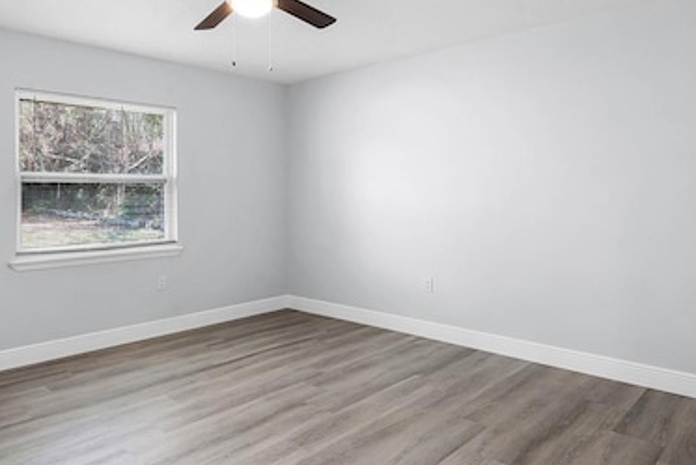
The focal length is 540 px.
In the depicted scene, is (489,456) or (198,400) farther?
(198,400)

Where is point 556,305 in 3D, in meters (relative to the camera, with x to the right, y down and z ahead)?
(1.51, 0.51, 4.22)

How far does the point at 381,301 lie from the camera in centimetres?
527

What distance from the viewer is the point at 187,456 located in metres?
2.71

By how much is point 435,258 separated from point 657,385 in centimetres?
177

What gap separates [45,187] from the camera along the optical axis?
13.4ft

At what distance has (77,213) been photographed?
4304mm

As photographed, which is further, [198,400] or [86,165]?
[86,165]

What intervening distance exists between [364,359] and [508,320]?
117cm

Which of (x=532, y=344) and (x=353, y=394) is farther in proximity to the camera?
(x=532, y=344)

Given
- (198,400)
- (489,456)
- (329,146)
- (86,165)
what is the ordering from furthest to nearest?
(329,146), (86,165), (198,400), (489,456)

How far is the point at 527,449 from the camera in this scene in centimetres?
294

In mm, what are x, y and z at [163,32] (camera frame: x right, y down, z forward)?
(-1411, -1523, 3893)

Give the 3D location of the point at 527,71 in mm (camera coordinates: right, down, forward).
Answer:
(1352, -1241, 4211)

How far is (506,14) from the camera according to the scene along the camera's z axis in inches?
149

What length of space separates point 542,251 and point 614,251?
19.2 inches

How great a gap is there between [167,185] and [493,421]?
3.38 m

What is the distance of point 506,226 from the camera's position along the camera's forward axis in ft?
14.5

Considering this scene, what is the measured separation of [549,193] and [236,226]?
2947mm

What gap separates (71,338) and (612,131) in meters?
4.32

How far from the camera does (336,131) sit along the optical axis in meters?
5.47

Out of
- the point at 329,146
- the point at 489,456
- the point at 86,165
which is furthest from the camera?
the point at 329,146

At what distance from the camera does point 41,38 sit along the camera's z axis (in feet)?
12.7
